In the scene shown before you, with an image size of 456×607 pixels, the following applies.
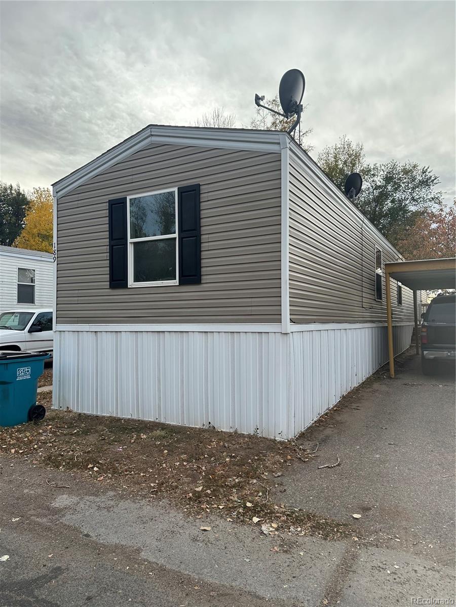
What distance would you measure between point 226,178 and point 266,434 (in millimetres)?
3404

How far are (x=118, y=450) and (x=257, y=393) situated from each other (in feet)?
5.90

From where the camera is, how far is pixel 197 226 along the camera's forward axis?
18.0ft

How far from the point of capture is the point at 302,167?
5.48m

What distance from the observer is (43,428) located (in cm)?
553

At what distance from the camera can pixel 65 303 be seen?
678 cm

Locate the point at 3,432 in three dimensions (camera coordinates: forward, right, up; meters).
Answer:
(5.28, -3.02, -1.74)

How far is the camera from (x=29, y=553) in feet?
8.71

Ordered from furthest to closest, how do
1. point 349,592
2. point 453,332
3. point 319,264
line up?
point 453,332 → point 319,264 → point 349,592

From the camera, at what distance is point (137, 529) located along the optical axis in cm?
296

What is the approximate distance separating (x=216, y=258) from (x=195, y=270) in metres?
0.35

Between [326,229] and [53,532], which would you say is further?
[326,229]

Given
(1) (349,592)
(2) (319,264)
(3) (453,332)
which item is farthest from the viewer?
(3) (453,332)

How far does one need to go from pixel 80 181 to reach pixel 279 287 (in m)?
4.07

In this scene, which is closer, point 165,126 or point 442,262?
point 165,126

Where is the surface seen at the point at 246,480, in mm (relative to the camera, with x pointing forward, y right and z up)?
(3742, 176, -1693)

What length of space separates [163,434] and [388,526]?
116 inches

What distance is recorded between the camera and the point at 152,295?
5.89 meters

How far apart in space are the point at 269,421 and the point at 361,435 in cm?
132

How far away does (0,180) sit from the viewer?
1254 inches

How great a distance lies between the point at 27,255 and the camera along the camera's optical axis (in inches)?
551

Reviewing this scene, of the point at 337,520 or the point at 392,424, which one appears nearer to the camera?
the point at 337,520

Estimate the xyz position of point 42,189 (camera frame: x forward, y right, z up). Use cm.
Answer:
(2836, -1342, 826)
